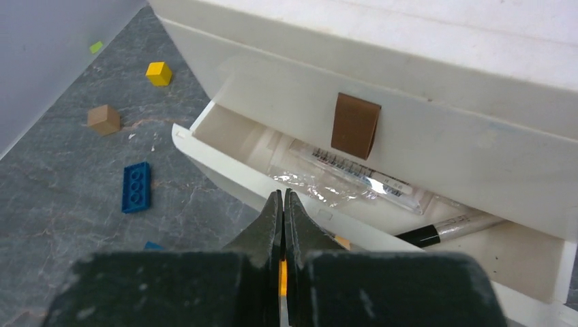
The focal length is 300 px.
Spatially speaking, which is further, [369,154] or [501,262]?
[501,262]

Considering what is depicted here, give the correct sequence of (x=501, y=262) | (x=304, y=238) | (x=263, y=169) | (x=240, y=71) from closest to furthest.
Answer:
(x=304, y=238), (x=240, y=71), (x=501, y=262), (x=263, y=169)

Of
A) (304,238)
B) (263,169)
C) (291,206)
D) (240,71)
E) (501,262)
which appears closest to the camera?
(304,238)

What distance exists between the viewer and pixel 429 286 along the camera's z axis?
32 millimetres

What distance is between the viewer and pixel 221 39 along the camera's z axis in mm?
145

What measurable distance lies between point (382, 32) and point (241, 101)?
114mm

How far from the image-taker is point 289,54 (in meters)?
0.128

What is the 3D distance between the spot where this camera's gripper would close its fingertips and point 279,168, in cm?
12.0

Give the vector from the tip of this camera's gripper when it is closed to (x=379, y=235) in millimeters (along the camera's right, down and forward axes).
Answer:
(53, 23, 14)

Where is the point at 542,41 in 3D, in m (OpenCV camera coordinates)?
(0.077, -0.037, 0.088)

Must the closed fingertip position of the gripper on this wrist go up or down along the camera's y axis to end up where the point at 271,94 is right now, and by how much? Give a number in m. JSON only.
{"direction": "up", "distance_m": 0.056}

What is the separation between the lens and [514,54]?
89 mm

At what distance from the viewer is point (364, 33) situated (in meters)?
0.103

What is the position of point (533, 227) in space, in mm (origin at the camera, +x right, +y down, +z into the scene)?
(127, 32, 151)

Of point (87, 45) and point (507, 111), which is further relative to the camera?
point (87, 45)

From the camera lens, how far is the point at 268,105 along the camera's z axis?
0.589 feet

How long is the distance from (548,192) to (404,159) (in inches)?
2.33

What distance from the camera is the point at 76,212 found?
387 mm

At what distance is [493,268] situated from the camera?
20.0 centimetres

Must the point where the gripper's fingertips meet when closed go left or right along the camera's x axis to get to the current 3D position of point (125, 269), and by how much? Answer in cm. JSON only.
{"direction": "left", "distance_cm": 1.7}

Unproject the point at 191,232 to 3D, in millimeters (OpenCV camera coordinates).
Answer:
(-113, 80, 347)

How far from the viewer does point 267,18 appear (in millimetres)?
118

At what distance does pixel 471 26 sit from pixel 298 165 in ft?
0.601

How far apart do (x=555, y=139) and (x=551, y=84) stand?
0.025 metres

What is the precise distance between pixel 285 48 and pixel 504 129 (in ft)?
0.296

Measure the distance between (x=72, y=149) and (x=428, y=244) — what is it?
486 millimetres

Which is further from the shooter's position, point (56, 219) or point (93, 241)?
point (56, 219)
